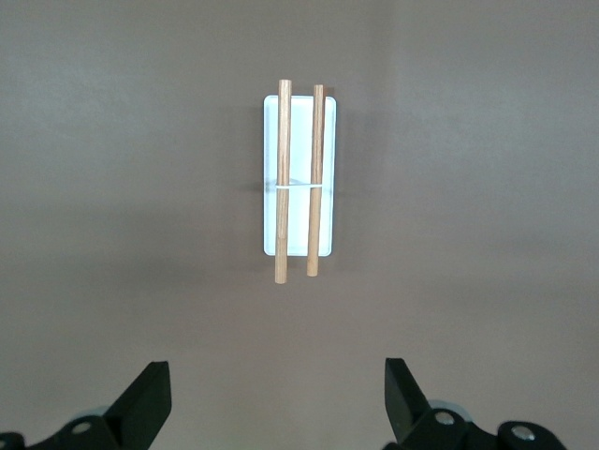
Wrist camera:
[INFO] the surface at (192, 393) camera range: 62.2 centimeters
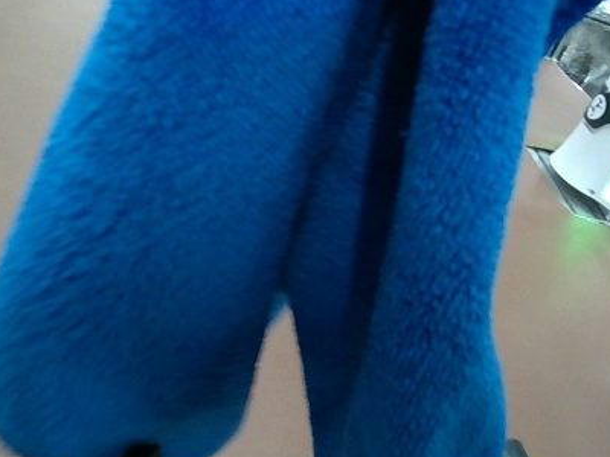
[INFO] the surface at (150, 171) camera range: 10.7 centimeters
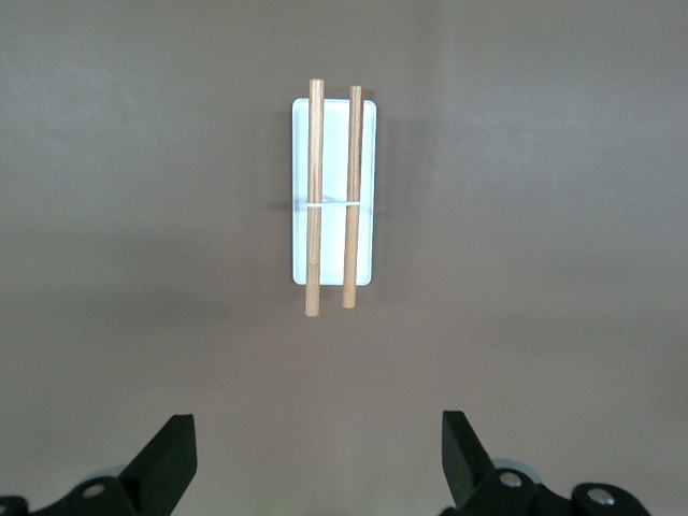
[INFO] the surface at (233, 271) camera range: 56.9 centimeters
